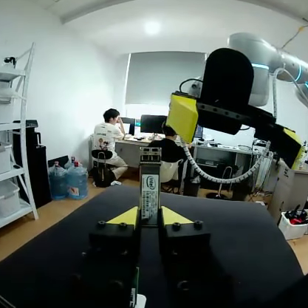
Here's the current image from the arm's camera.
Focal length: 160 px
Operator: What's the straight distance from the optical module seen at (150, 183) over to the surface at (198, 160)?
a: 5.6 feet
b: 8.6 feet
Robot: b
Operator: For this image, determine the depth of the surface at (218, 185).
a: 2.9 feet
b: 4.8 feet
c: 7.9 feet
d: 1.8 feet
Robot: c
Operator: Not the pixel distance, the real one: how far is the surface at (248, 139) from the surface at (196, 177)?
a: 2.3 feet
b: 4.4 feet
c: 1.2 feet
Robot: b
Operator: Distance, the surface at (124, 140) to the surface at (88, 145)?
a: 1.2 feet
b: 5.2 feet
c: 2.5 feet
Robot: c
Operator: Seen from the camera, which is farther off, the surface at (196, 177) or the optical module seen at (150, 183)?
a: the surface at (196, 177)
b: the optical module seen at (150, 183)
Robot: a
Operator: Camera-to-surface at (88, 145) range?
a: 8.9 feet
b: 2.1 feet
c: 1.0 feet
d: 4.3 feet
Robot: a
